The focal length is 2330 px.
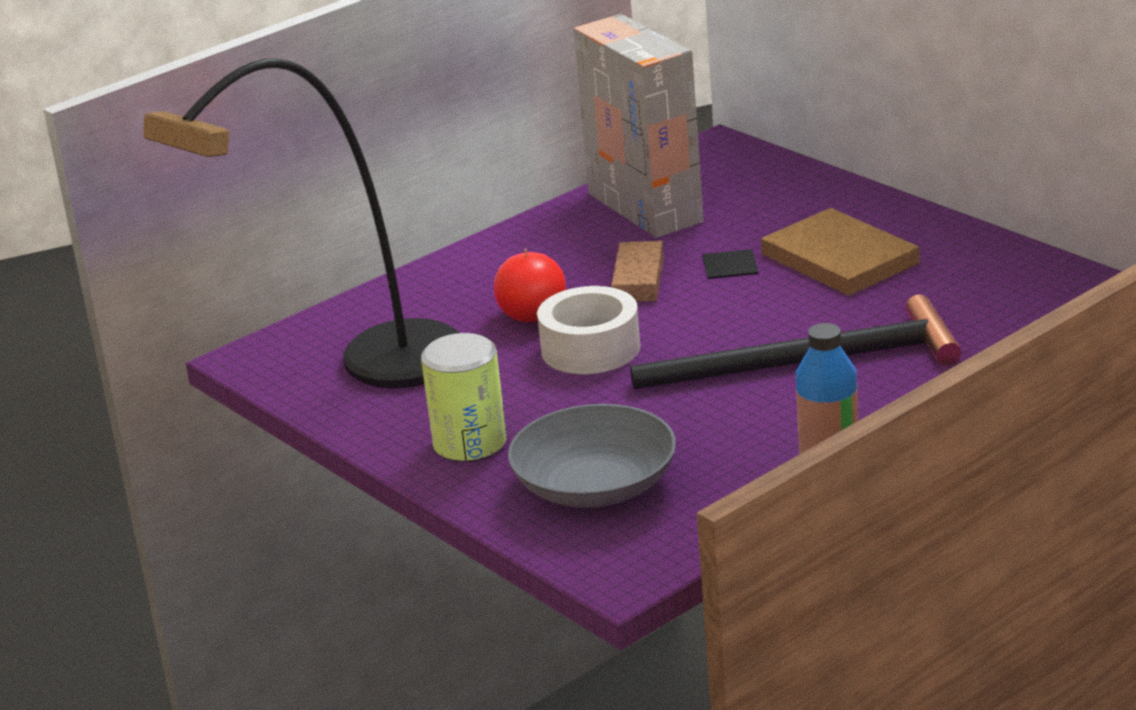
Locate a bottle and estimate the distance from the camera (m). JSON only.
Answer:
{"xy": [824, 388], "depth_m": 2.168}

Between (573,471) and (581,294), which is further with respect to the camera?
(581,294)

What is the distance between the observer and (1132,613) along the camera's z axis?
233.6 centimetres

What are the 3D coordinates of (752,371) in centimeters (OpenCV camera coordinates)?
(19.1, 1.7, 241.8)

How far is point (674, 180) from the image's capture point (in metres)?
2.687

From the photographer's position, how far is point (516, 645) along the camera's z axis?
3315mm

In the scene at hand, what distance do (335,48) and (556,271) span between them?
446 mm

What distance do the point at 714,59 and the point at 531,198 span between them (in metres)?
0.310

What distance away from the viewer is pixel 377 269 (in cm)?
291.6

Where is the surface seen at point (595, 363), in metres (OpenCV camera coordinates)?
(0.028, 0.009, 2.437)

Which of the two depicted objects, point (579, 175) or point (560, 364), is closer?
point (560, 364)

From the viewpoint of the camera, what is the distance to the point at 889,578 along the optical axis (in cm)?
204.0

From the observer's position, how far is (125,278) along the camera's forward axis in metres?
2.673

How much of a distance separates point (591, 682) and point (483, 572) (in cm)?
30.3

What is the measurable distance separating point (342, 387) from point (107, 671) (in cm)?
125.4

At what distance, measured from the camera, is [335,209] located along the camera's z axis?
2.841 m

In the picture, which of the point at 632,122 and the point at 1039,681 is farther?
the point at 632,122

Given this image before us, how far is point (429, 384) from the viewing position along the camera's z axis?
228.0 centimetres
